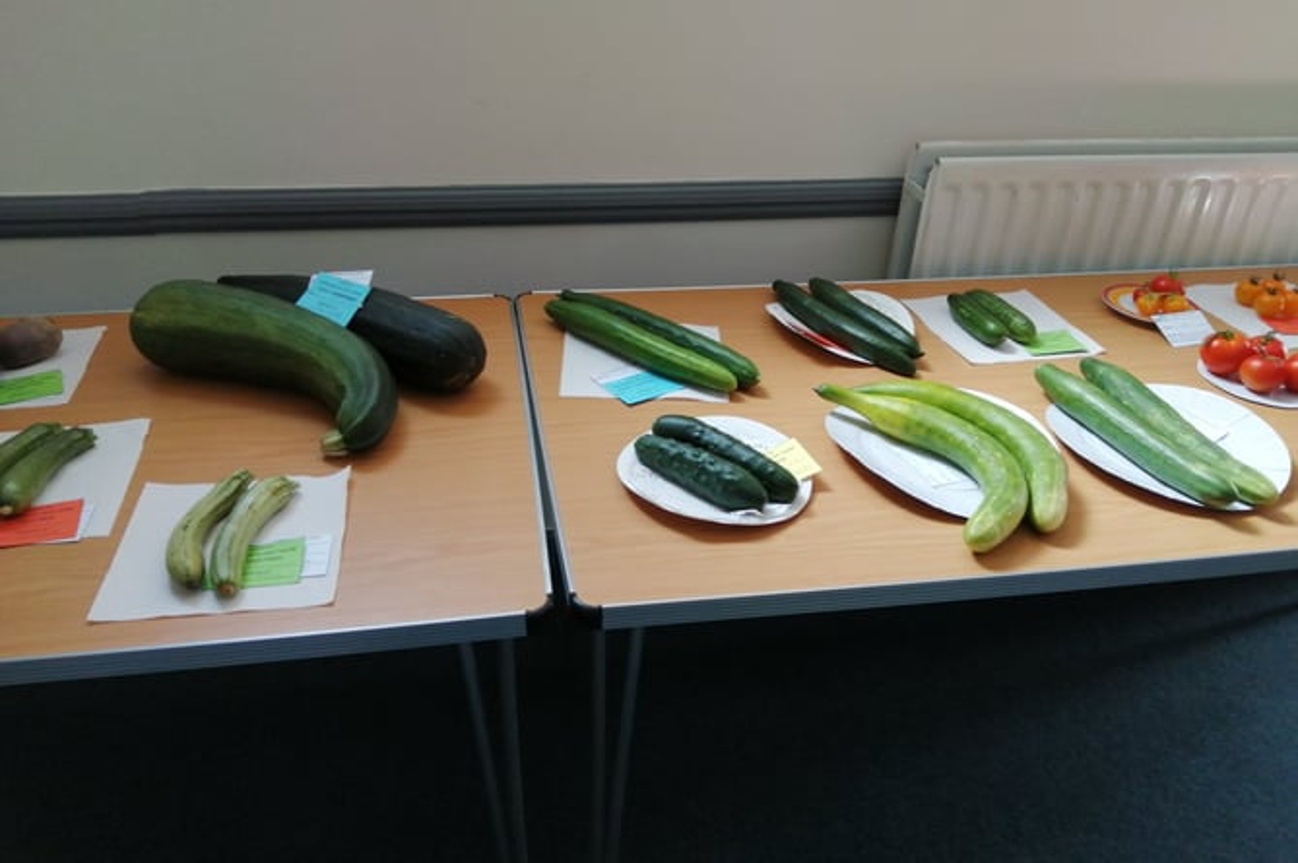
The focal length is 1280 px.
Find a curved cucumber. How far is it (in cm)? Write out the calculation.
Location: (1009, 435)
Endpoints: (883, 381), (1068, 495)
Apparent span = sqrt((1068 - 883)^2 + (495 - 381)^2) = 217 px
Physical span: about 28.2 cm
Distance = focal length * physical span / apparent span = 1280 * 28.2 / 217 = 166.3 cm
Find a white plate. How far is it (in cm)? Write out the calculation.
Location: (1203, 419)
Endpoints: (1050, 427), (1283, 441)
Apparent span = sqrt((1283 - 1050)^2 + (441 - 427)^2) = 233 px
Physical span: about 32.1 cm
Distance = focal length * physical span / apparent span = 1280 * 32.1 / 233 = 176.3 cm
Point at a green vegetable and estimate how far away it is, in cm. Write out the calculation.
Location: (398, 332)
Endpoints: (222, 276), (484, 367)
Apparent span = sqrt((484 - 222)^2 + (367 - 276)^2) = 277 px
Physical span: about 38.8 cm
Distance = focal length * physical span / apparent span = 1280 * 38.8 / 277 = 179.3 cm
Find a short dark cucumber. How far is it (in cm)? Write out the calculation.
Location: (674, 334)
Endpoints: (559, 291), (759, 373)
Apparent span = sqrt((759 - 559)^2 + (373 - 291)^2) = 216 px
Physical span: about 32.0 cm
Distance = focal length * physical span / apparent span = 1280 * 32.0 / 216 = 189.6 cm
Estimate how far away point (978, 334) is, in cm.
202.4
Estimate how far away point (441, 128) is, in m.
2.15
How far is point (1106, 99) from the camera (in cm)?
232.7
